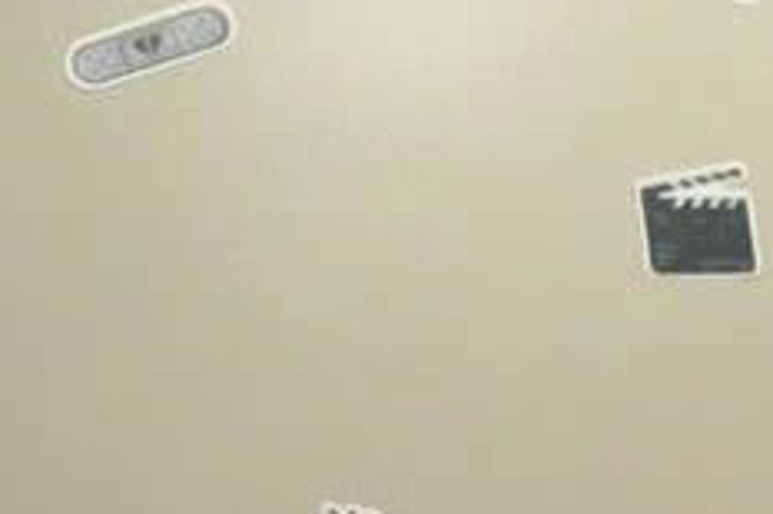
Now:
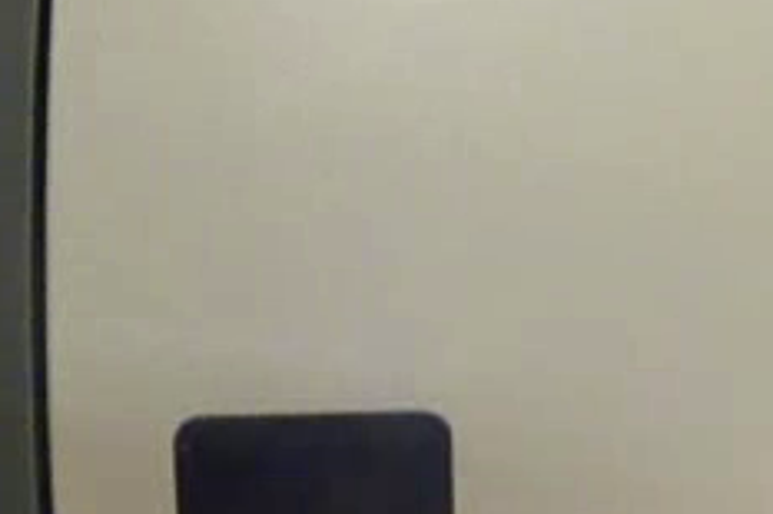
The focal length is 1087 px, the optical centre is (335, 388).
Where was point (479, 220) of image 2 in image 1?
out of view
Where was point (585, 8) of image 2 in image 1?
[198, 447]
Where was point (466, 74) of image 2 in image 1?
[137, 485]
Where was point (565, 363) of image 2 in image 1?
out of view
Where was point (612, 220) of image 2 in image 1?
out of view
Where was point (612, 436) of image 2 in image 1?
out of view
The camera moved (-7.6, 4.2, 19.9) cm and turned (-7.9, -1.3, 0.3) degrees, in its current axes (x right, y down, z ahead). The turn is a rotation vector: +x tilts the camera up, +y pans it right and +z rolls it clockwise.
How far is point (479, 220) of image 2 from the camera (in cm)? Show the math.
Match in image 1: out of view, so can't triangulate
Depth by eye ≈ 15.7 cm
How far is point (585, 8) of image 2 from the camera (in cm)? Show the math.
Match in image 1: (198, 447)
Lens distortion: too large to triangulate
Depth by eye ≈ 15.9 cm
